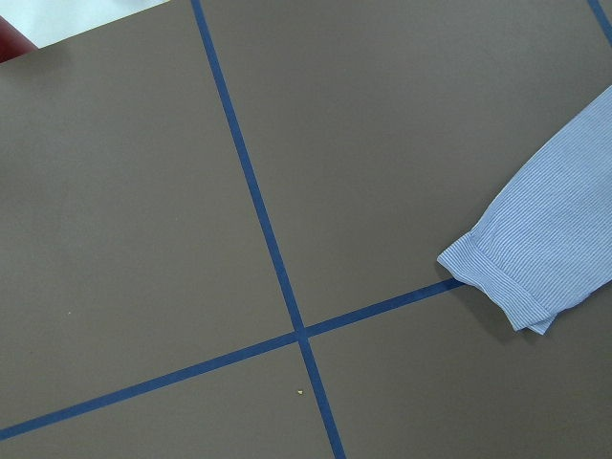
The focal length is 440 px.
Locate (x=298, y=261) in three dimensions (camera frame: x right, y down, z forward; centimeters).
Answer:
(-0.8, 2.9, 43.9)

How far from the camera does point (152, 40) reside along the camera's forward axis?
0.498m

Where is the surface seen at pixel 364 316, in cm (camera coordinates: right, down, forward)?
(5.6, 8.1, 42.4)

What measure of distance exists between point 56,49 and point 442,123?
43.8 centimetres

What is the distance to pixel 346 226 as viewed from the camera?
0.441 meters

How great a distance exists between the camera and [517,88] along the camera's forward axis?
1.486 ft

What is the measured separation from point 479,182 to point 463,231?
53mm

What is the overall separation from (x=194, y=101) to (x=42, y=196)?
191 mm

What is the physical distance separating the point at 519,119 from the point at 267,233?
0.279 m

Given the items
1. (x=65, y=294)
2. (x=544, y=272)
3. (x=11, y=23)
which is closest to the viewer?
(x=544, y=272)

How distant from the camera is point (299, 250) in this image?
44.1 cm

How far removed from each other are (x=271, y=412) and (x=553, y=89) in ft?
1.391

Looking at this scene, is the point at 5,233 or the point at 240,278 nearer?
the point at 240,278

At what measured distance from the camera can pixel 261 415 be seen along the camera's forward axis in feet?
1.365

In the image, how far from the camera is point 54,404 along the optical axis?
43.3cm

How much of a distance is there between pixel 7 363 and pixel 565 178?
58.1 centimetres

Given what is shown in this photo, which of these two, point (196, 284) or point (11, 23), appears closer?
point (196, 284)

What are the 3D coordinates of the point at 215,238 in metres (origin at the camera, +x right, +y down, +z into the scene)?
(-0.092, 0.006, 0.450)

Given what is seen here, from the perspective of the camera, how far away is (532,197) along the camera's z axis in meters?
0.430

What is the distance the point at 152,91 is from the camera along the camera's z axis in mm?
486

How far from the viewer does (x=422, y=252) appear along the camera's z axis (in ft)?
1.414

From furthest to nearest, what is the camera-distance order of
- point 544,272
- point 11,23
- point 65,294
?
1. point 11,23
2. point 65,294
3. point 544,272

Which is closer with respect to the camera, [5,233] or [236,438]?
[236,438]
